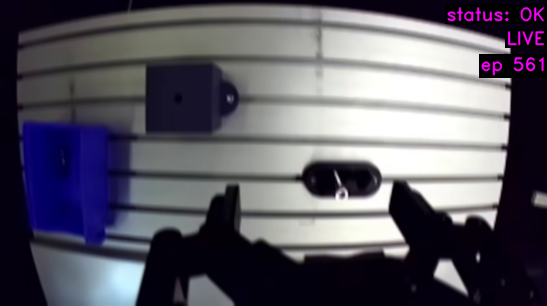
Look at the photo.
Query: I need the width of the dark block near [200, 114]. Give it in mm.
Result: 73 mm
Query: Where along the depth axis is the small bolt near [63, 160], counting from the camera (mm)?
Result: 392 mm
